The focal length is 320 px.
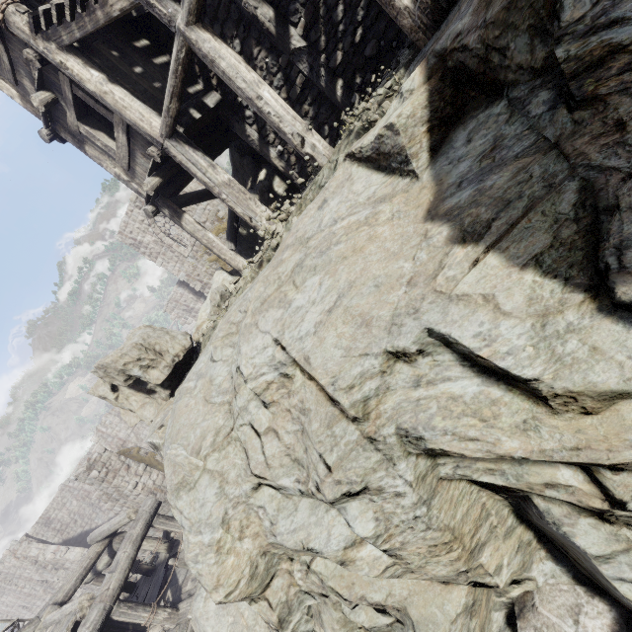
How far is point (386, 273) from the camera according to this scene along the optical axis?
3.18 meters

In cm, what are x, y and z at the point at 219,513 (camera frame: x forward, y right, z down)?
(480, -146, 301)

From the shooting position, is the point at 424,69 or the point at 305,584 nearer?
the point at 424,69

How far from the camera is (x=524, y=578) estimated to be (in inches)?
131

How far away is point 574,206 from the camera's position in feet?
7.62

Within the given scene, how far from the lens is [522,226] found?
2455 millimetres

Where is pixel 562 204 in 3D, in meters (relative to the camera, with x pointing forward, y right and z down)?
(2.37, 1.85, -0.83)

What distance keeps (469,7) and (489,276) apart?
278 centimetres

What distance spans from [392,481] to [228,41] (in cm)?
889

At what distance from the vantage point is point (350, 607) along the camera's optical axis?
13.6 ft

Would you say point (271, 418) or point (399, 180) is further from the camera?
point (271, 418)

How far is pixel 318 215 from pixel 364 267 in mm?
1340

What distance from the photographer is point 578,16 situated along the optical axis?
80.6 inches

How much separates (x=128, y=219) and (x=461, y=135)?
74.1ft

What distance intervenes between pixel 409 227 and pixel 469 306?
3.78ft

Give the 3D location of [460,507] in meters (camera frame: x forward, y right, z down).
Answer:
(3.18, 1.46, 1.92)

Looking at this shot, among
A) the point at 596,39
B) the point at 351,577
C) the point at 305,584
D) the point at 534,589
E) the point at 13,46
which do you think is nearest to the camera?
the point at 596,39

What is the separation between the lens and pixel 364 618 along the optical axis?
14.2 ft

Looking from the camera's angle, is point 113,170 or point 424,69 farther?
point 113,170

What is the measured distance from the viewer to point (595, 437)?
1.99 meters

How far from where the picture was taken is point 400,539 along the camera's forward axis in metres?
3.19

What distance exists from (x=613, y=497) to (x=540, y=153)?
263 cm

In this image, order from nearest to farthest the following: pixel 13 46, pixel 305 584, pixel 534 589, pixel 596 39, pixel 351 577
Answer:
pixel 596 39 → pixel 534 589 → pixel 351 577 → pixel 305 584 → pixel 13 46
